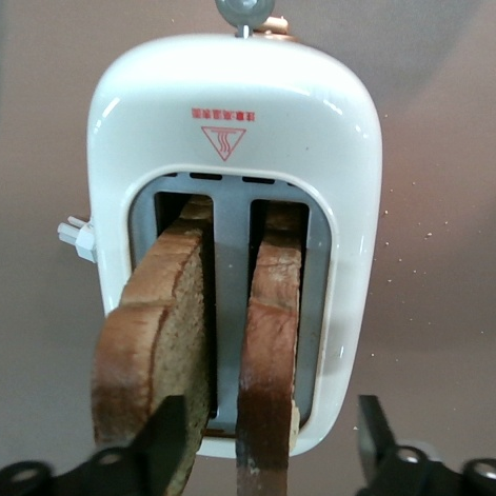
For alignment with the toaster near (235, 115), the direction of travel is left.
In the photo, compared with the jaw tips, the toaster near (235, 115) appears higher.
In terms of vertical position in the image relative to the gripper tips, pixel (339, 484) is further down.
